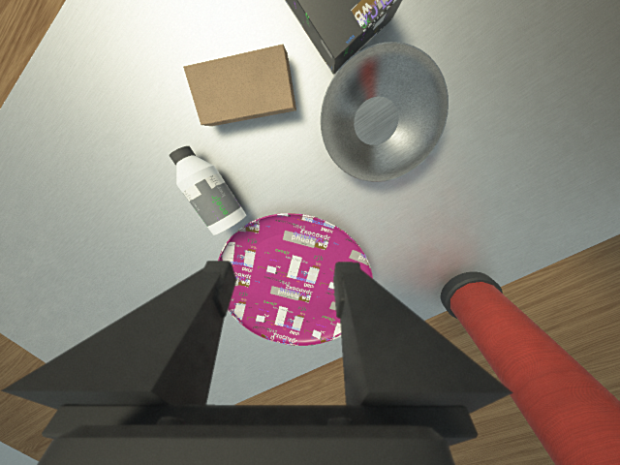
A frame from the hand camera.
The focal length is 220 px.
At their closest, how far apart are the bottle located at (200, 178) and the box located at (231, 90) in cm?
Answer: 3
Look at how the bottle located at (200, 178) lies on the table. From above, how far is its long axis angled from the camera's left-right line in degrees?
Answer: 62
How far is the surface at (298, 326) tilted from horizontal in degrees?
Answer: 10
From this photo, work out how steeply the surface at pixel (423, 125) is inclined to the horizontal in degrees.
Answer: 40
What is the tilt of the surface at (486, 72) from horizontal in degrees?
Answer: 0
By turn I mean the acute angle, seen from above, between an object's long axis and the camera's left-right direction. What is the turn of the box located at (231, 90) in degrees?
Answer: 9
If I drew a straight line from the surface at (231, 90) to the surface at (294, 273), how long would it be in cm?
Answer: 29
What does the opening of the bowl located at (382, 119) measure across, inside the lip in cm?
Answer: 14
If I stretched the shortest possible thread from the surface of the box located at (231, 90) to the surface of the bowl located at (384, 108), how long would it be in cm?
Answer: 4
